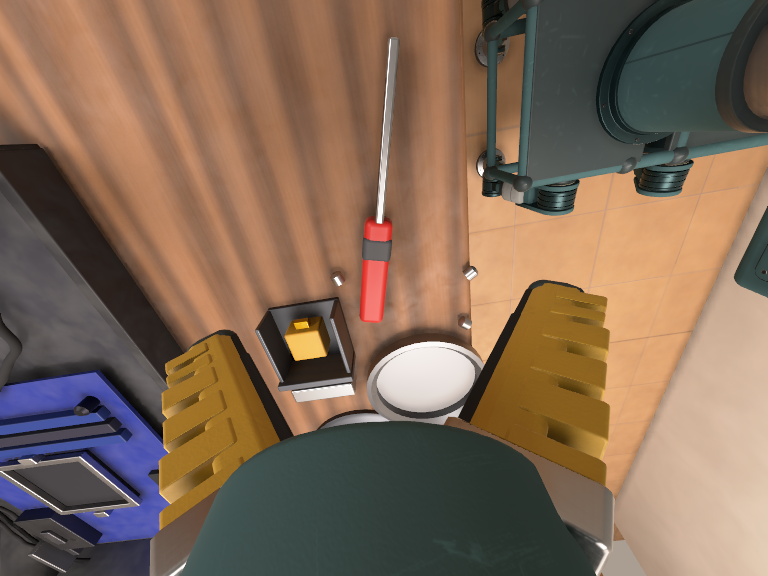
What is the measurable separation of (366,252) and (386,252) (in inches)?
0.91

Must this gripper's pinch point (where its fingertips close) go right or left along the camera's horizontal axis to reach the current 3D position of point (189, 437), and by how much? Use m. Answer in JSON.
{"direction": "left", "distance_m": 0.048}

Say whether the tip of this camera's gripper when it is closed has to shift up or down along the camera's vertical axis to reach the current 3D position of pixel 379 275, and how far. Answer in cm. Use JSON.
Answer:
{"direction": "up", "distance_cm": 3.5}

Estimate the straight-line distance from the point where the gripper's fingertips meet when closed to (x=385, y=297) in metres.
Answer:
0.265

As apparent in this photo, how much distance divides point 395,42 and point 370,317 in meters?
0.279

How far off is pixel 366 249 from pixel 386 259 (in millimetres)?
26

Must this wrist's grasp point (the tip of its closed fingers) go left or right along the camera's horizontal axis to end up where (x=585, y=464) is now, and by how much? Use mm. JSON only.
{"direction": "right", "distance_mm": 36}

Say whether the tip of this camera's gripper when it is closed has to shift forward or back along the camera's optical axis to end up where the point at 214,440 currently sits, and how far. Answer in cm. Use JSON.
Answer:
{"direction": "back", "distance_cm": 5.1}

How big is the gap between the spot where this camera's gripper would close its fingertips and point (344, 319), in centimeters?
28.0

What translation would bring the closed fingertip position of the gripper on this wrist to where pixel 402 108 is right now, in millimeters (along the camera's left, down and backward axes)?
(-19, -198, -160)

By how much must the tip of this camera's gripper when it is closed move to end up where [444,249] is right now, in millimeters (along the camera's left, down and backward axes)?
(-76, -68, -232)

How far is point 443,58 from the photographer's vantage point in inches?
10.16

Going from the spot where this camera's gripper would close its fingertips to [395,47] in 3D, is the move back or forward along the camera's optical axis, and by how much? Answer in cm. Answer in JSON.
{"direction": "forward", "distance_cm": 11.7}

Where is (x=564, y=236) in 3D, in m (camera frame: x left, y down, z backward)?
(-0.713, -0.203, -1.100)

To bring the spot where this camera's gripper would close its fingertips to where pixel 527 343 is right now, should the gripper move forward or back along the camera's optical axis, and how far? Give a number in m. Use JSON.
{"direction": "back", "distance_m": 0.041}

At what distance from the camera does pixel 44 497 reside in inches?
20.09

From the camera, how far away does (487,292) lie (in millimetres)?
1218

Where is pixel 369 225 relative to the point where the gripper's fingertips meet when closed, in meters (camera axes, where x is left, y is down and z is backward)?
(0.015, -0.089, -0.191)

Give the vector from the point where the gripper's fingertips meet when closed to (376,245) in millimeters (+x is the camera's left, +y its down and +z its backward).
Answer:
(8, -68, -200)

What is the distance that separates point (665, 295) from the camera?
1.243m
